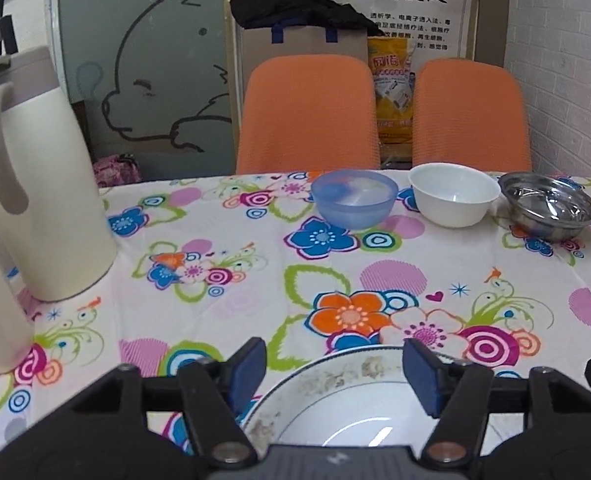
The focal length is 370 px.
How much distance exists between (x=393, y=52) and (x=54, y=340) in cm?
131.1

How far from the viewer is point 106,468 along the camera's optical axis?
0.049 metres

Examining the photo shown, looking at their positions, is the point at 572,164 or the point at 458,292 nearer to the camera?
the point at 458,292

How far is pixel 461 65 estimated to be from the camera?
869 mm

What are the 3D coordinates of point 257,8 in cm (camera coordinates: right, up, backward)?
(-14.8, 75.6, -102.9)

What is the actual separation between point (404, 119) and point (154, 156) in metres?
1.074

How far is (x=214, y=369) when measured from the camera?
104 millimetres

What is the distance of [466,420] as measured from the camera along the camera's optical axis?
0.214 ft

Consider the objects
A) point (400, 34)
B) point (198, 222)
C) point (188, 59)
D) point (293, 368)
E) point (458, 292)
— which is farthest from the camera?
point (188, 59)

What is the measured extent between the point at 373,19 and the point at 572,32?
0.713 m

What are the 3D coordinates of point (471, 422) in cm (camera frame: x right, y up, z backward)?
(3.6, -3.9, -6.4)

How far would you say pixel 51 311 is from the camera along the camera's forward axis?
324 millimetres

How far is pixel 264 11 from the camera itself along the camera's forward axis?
1023 millimetres

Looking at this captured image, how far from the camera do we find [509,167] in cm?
91.7

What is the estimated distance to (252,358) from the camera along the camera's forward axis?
121mm

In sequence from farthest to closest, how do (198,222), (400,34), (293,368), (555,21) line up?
(400,34) > (555,21) > (198,222) > (293,368)

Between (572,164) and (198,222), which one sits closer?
(198,222)

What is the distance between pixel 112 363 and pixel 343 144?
769mm

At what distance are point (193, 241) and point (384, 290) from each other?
0.222m

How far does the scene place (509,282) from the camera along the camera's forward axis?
0.315 m

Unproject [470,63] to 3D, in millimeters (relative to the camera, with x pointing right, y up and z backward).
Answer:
(475, 508, -866)

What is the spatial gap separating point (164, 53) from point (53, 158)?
1.262 m

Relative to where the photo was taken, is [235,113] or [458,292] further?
[235,113]
